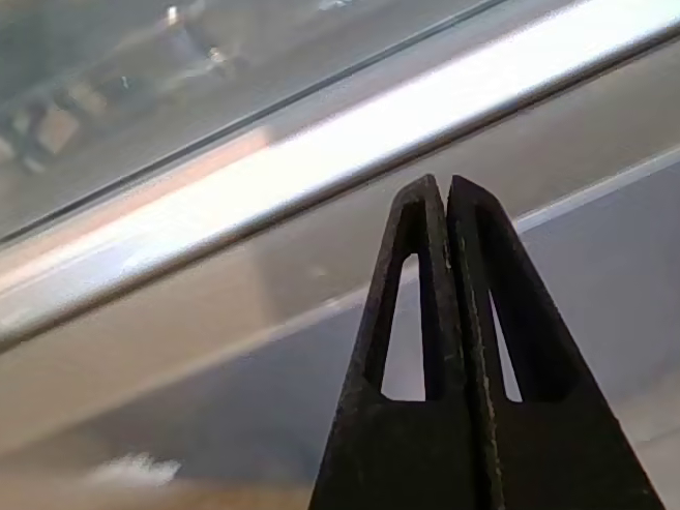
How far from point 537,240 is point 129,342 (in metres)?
0.24

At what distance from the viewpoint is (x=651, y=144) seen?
1.123 feet

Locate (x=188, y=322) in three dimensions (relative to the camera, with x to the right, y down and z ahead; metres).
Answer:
(-0.088, 0.038, 0.395)

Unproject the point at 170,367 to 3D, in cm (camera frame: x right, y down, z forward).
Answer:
(-9.7, 6.3, 39.1)

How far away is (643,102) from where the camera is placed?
350mm

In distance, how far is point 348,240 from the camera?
1.242 ft

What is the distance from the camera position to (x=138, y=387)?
395 millimetres

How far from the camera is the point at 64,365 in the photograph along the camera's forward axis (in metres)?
0.41

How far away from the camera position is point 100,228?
389mm

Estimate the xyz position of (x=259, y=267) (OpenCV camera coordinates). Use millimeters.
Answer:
(-47, 6, 392)

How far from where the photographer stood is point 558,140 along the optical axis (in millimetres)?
358

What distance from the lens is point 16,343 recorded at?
0.43 metres

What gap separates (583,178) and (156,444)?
1.098 feet

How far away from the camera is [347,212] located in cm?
38.5
